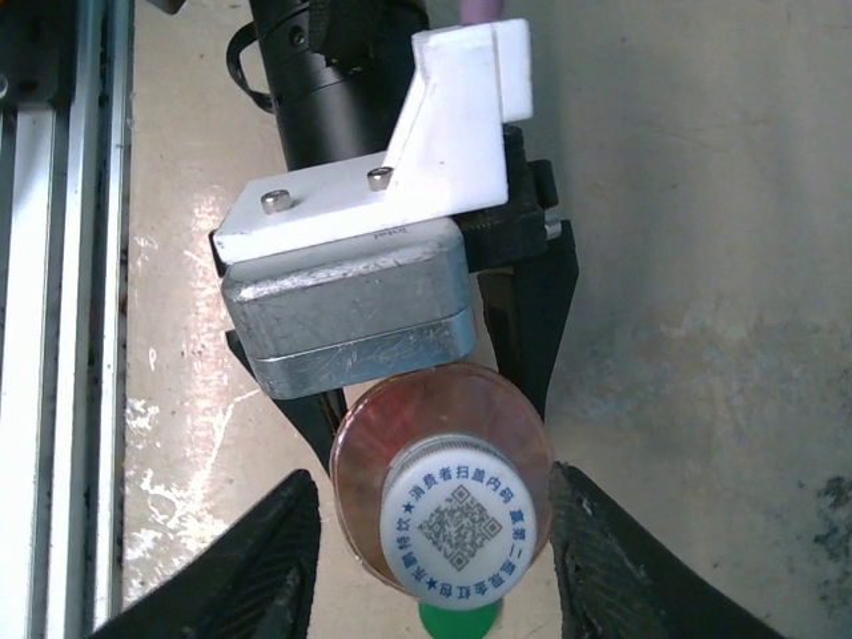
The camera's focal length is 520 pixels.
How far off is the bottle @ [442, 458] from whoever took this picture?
about 9.8 cm
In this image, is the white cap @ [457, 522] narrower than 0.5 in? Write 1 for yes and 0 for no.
0
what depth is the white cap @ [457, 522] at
about 9.7 cm
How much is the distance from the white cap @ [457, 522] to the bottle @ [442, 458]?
about 1.2 cm
